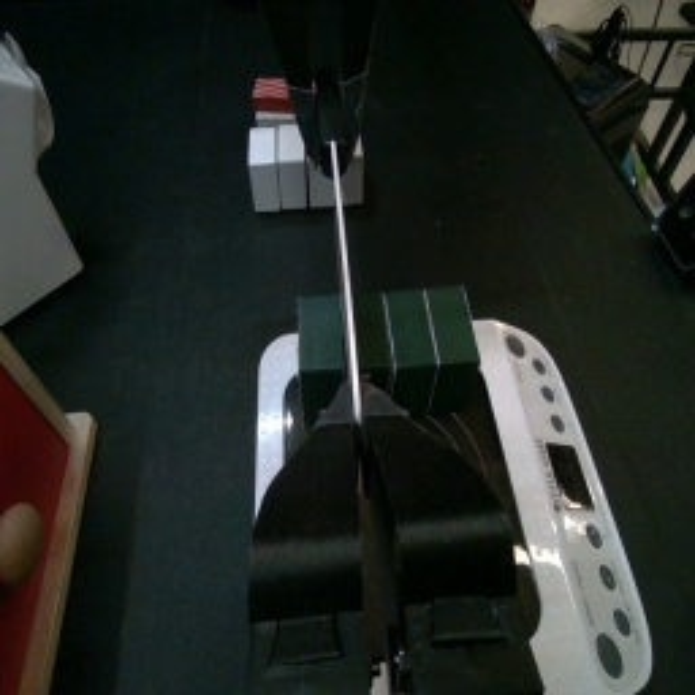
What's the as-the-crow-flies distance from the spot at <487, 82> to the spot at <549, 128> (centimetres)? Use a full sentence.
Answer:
The 3D distance between the spot at <487, 82> and the spot at <549, 128> comes to 8.5 centimetres.
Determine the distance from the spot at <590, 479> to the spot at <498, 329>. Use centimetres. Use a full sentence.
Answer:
In the real scene, the spot at <590, 479> and the spot at <498, 329> are separated by 8.4 centimetres, point to point.
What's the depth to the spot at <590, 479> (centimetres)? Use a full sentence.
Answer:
The spot at <590, 479> appears at a camera distance of 23.0 centimetres.
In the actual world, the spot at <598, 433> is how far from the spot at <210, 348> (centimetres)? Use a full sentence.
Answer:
In the real scene, the spot at <598, 433> and the spot at <210, 348> are separated by 25.4 centimetres, point to point.
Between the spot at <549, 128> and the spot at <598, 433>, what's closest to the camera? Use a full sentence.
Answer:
Depth-wise, of the spot at <549, 128> and the spot at <598, 433>, the nearer is the spot at <598, 433>.
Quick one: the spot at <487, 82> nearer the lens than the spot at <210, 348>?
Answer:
no
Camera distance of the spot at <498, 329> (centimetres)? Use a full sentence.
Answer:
The distance between the camera and the spot at <498, 329> comes out to 27.4 centimetres.
